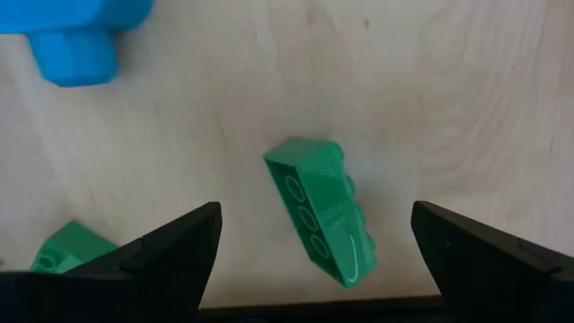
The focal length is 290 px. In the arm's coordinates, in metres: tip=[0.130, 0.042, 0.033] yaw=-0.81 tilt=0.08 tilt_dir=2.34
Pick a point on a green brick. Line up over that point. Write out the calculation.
Green brick: at (322, 208)
Going straight down, the gripper lands at: (316, 203)
Offset right in the picture ~ 0.003 m
Offset up in the picture ~ -0.003 m
Picture right, in the arm's axes = (cos(yaw), sin(yaw)) = (cos(-0.81), sin(-0.81)) = (0.689, -0.724)
Picture up, in the arm's axes = (-sin(yaw), cos(yaw)) = (0.724, 0.689)
Move = offset right * picture right + offset up * picture up = 0.003 * (0.689, -0.724) + (-0.003) * (0.724, 0.689) = (0.000, -0.004) m
New position = tip + move = (0.130, 0.042) + (0.000, -0.004) = (0.130, 0.038) m
Distance to move = sqrt(0.000**2 + (-0.004)**2) = 0.004 m
Already lined up (within 0.02 m)? 0.004 < 0.02, so yes
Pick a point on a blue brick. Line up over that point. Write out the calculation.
Blue brick: at (82, 35)
Going straight down, the gripper lands at: (316, 203)
Offset right in the picture ~ -0.086 m
Offset up in the picture ~ 0.062 m
Picture right, in the arm's axes = (cos(yaw), sin(yaw)) = (cos(-0.81), sin(-0.81)) = (0.689, -0.724)
Picture up, in the arm's axes = (-sin(yaw), cos(yaw)) = (0.724, 0.689)
Move = offset right * picture right + offset up * picture up = -0.086 * (0.689, -0.724) + 0.062 * (0.724, 0.689) = (-0.014, 0.105) m
New position = tip + move = (0.130, 0.042) + (-0.014, 0.105) = (0.116, 0.147) m
Distance to move = sqrt((-0.014)**2 + 0.105**2) = 0.106 m
Already lined up (within 0.02 m)? 0.106 >= 0.02, so no
